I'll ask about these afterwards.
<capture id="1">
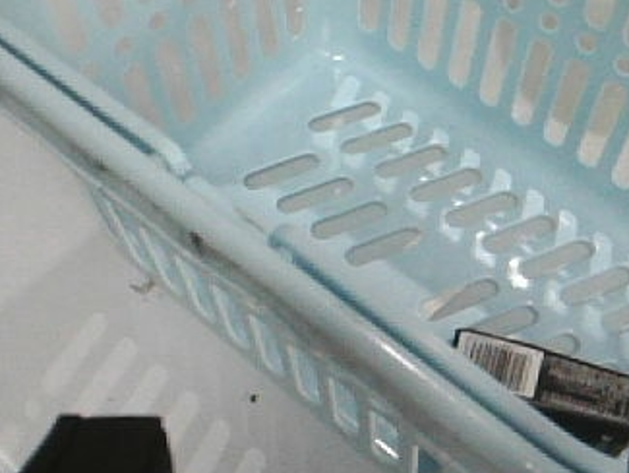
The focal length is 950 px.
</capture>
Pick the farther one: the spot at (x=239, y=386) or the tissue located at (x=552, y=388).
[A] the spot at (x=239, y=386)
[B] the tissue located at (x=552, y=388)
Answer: A
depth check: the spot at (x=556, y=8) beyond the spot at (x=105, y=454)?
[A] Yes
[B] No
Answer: A
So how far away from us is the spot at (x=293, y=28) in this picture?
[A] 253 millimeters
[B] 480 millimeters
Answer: B
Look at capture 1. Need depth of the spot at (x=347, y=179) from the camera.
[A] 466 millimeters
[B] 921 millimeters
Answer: A
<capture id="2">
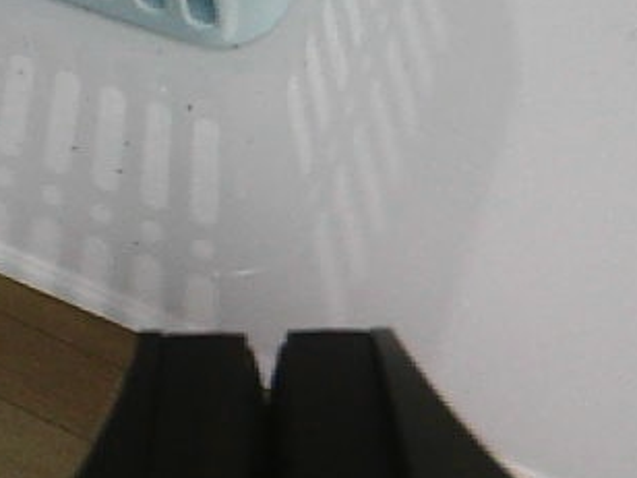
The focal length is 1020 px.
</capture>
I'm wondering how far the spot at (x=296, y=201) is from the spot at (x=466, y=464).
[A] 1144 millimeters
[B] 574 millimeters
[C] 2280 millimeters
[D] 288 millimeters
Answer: D
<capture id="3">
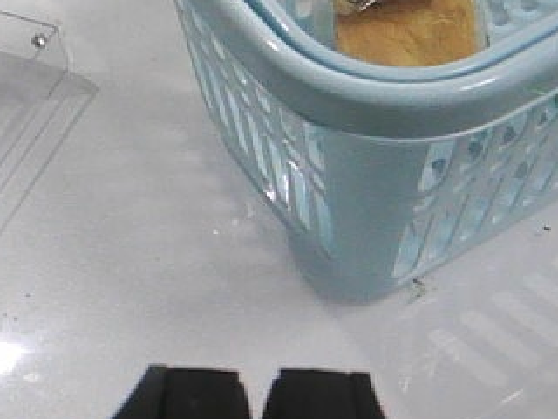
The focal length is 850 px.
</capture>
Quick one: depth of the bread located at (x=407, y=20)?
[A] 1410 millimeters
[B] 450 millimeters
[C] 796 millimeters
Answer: B
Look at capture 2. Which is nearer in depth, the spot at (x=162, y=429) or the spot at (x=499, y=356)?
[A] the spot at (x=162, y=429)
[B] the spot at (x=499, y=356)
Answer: A
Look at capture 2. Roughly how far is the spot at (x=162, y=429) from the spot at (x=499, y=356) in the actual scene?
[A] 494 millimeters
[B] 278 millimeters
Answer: B
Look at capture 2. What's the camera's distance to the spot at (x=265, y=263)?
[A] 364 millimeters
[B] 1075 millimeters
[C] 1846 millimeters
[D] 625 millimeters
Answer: A
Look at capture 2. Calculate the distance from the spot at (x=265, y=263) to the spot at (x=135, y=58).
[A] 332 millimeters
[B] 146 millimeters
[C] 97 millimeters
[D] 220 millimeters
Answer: C
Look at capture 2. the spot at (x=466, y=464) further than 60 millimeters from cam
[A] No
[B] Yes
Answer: B
